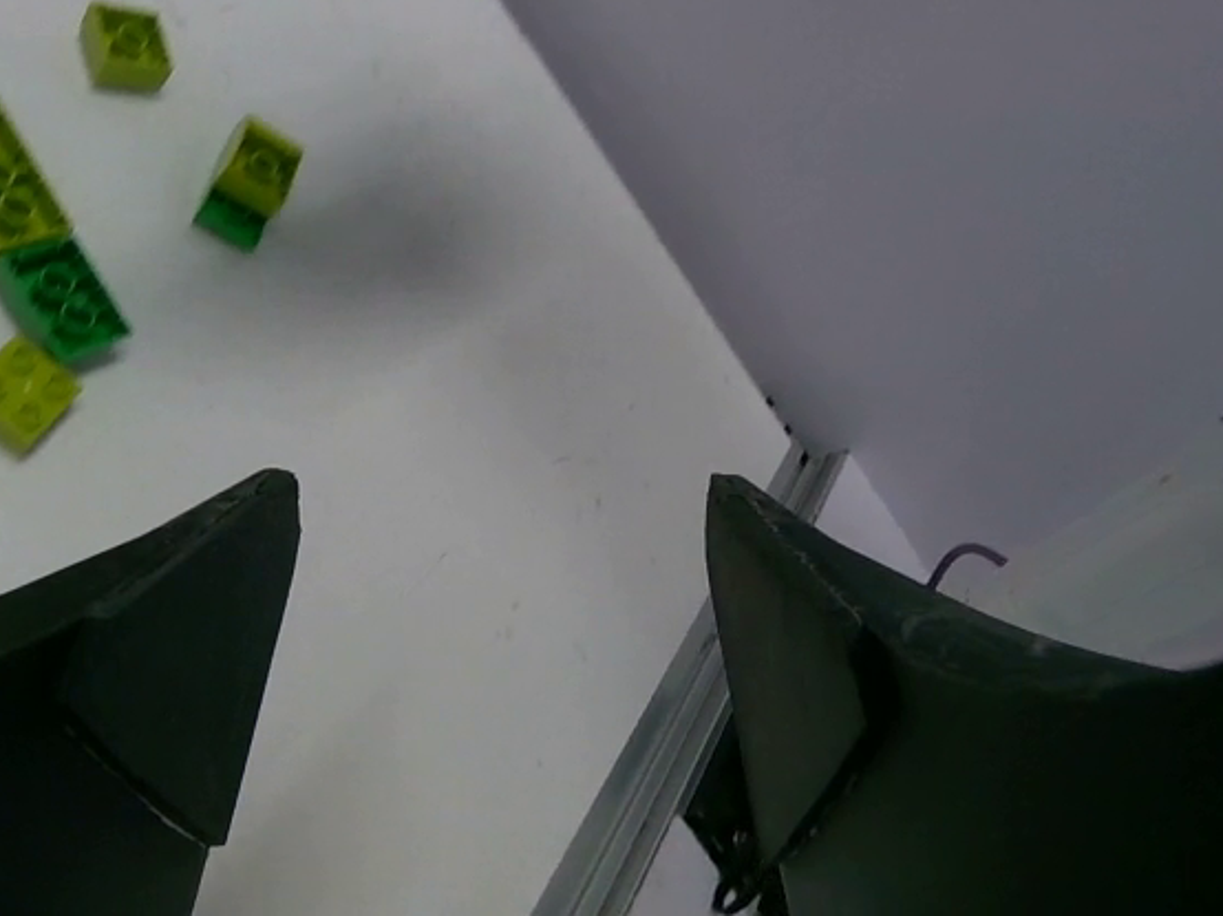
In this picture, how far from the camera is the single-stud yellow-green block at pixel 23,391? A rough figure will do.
Somewhere near 33 centimetres.
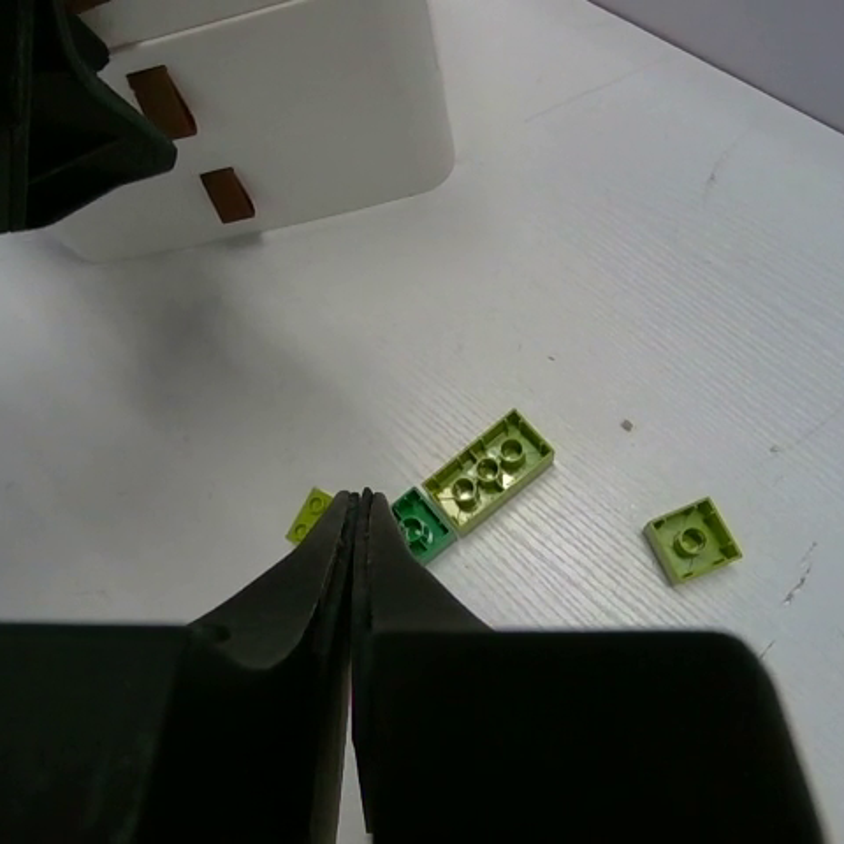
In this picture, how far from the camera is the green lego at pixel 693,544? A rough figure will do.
Somewhere near 34 centimetres.
